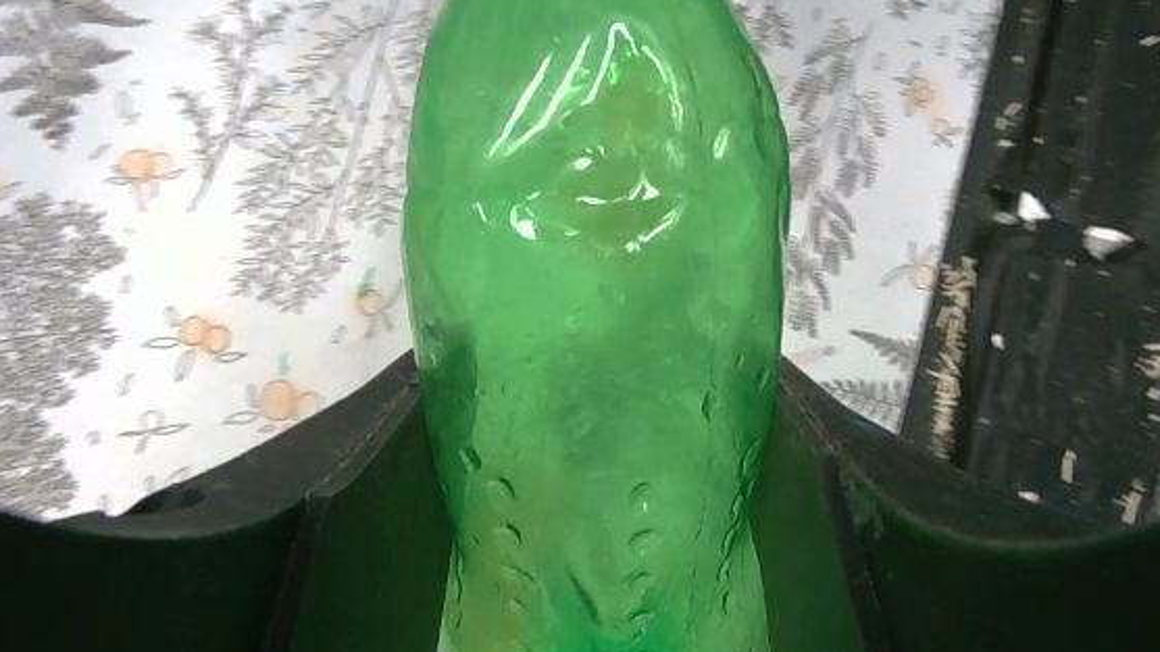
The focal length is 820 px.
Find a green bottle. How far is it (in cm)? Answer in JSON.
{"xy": [596, 211], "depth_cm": 9.6}
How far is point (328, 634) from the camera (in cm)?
7.7
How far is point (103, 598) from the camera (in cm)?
4.8
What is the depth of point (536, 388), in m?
0.099
